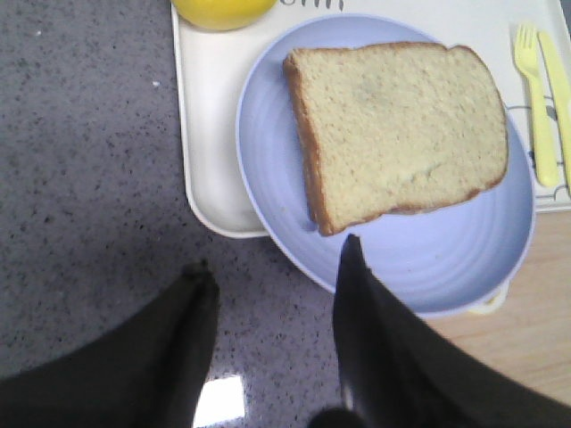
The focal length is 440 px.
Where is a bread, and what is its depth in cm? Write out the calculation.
Pixel: (403, 134)
Endpoints: (385, 43), (415, 211)
Apparent size = √((415 − 385)² + (211 − 43)²) = 171 px
Real size ≈ 10.5 cm
Distance = focal length × real size / apparent size = 440 × 10.5 / 171 = 27.0 cm
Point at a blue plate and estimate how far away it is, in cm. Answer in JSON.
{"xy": [444, 259], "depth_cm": 30.2}
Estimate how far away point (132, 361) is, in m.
0.07
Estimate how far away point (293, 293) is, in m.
0.29
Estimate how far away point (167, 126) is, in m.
0.29
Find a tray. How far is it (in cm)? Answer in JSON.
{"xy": [215, 61], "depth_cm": 30.7}
